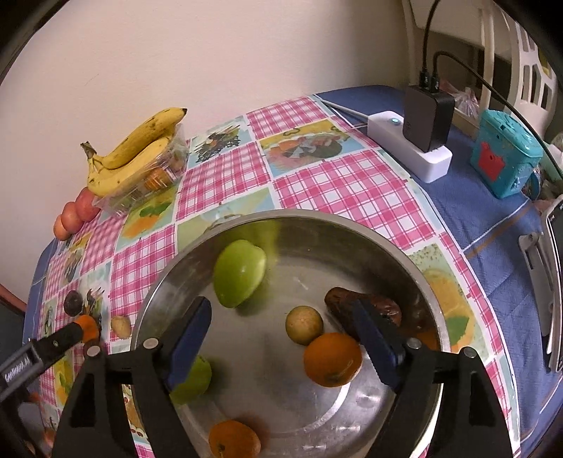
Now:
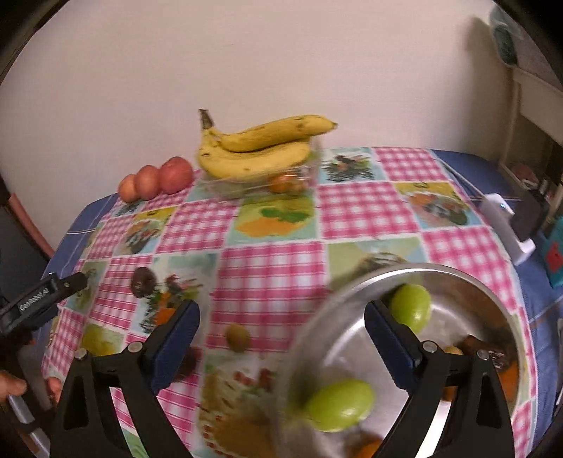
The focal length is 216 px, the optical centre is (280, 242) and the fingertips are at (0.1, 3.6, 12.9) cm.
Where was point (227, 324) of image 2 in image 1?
[118, 318]
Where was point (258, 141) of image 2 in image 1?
[127, 152]
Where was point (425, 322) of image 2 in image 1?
[253, 279]
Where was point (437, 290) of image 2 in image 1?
[286, 241]
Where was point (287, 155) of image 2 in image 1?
[145, 157]
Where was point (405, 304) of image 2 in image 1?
[229, 263]
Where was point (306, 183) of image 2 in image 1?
[170, 173]
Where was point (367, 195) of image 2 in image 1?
[227, 162]
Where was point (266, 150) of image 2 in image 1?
[135, 158]
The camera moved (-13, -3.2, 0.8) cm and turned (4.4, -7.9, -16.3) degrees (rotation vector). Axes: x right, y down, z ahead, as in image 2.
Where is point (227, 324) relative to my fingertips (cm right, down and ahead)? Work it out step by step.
Match in image 1: (118, 318)
Lens distortion: too large to triangulate
Depth ≈ 20.4 cm
Right of the camera ≈ -5.3 cm
Down from the camera ≈ 8.4 cm
From the fingertips = (right, down, depth) − fingertips = (-5.3, 8.4, 20.4) − (0.1, 3.6, 12.9) = (-5.4, 4.8, 7.5) cm
Between the fingers? no
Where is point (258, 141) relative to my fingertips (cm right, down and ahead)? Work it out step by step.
Match in image 1: (127, 152)
Lens distortion: too large to triangulate
Depth ≈ 29.8 cm
Right of the camera ≈ -3.3 cm
Down from the camera ≈ -15.1 cm
From the fingertips = (right, down, depth) − fingertips = (-3.3, -15.1, 29.8) − (0.1, 3.6, 12.9) = (-3.4, -18.7, 16.9) cm
Between the fingers? no
